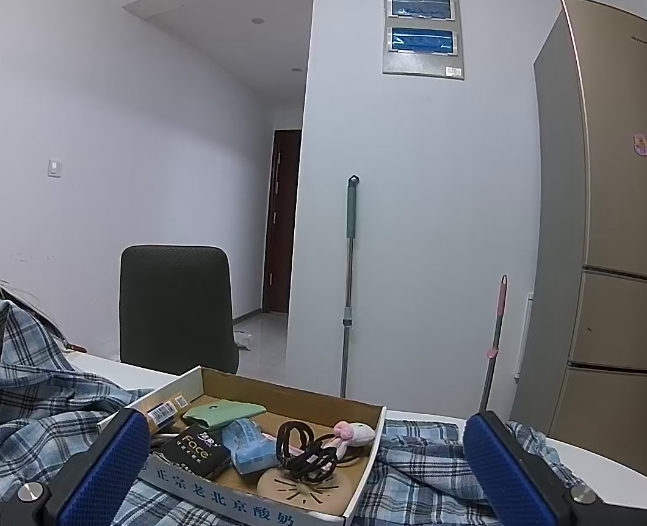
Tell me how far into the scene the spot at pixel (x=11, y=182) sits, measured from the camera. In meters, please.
1.294m
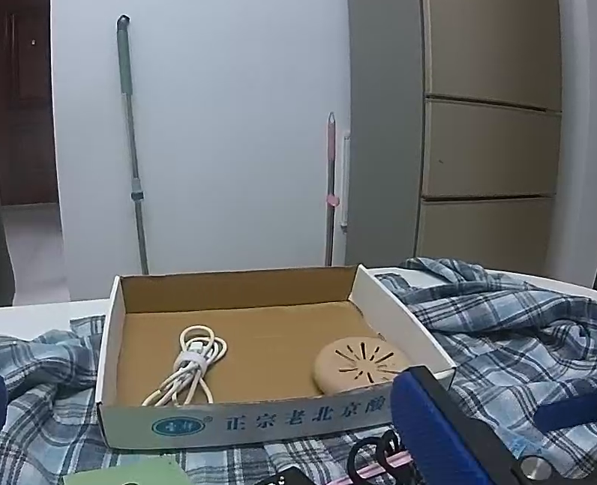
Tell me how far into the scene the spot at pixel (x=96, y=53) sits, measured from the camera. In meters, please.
1.204m
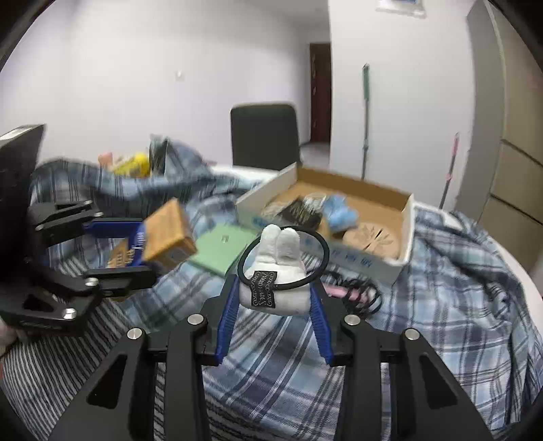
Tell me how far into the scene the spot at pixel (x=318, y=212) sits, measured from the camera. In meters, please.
0.304m
